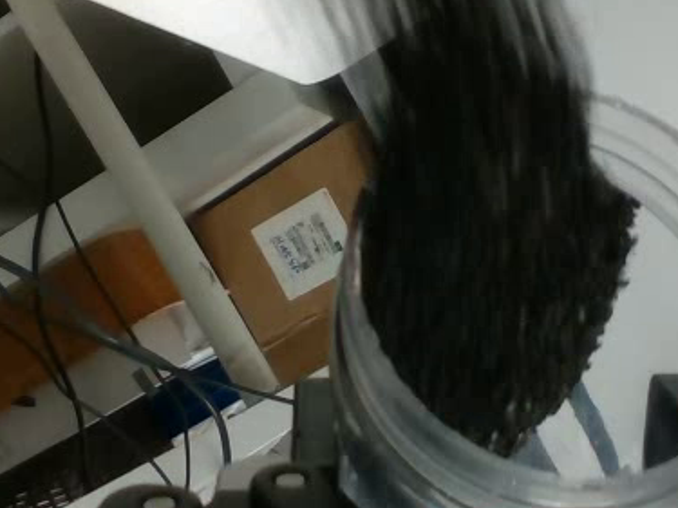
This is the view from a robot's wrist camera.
[request] Who's closer to the camera, point <241, 373> or point <331, 91>?
[reply] point <241, 373>
